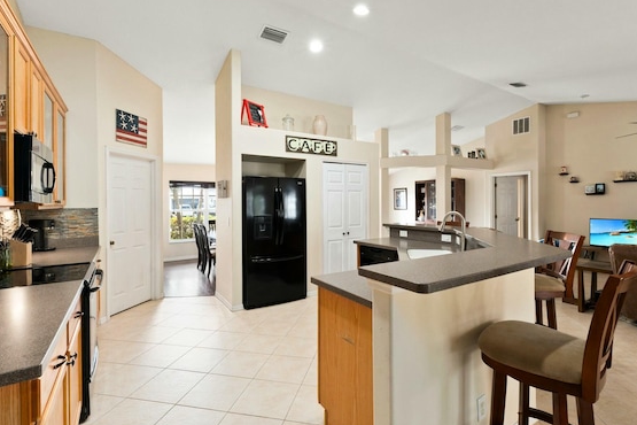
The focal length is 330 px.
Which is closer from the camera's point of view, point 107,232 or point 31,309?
point 31,309

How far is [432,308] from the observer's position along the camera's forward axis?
1387mm

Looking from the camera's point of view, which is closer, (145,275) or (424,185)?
(145,275)

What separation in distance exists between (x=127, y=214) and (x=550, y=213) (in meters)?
6.95

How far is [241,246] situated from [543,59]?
13.0ft

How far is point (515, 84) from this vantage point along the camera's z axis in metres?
4.52

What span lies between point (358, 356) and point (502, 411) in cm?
63

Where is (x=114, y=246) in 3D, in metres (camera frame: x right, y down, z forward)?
(-2.33, 0.38, 3.82)

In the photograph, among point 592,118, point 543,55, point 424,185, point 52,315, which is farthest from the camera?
point 424,185

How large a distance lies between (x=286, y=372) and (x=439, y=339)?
4.94 ft

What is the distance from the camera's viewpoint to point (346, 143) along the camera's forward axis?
4.90 metres

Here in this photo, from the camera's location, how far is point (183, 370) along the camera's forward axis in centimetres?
261

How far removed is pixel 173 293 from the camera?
4845mm

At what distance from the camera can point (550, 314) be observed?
7.97 feet

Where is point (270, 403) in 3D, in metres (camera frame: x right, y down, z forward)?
(-0.31, 1.22, 2.15)

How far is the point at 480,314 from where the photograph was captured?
62.1 inches

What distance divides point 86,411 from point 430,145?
9.07 metres

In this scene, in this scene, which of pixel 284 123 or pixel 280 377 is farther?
pixel 284 123

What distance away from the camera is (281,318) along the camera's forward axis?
3.71 m

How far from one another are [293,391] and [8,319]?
1640 millimetres

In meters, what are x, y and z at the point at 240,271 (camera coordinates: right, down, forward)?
(-0.94, 0.71, 4.02)

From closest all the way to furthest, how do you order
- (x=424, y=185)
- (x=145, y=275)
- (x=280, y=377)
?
(x=280, y=377)
(x=145, y=275)
(x=424, y=185)

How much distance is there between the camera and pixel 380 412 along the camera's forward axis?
4.36 feet
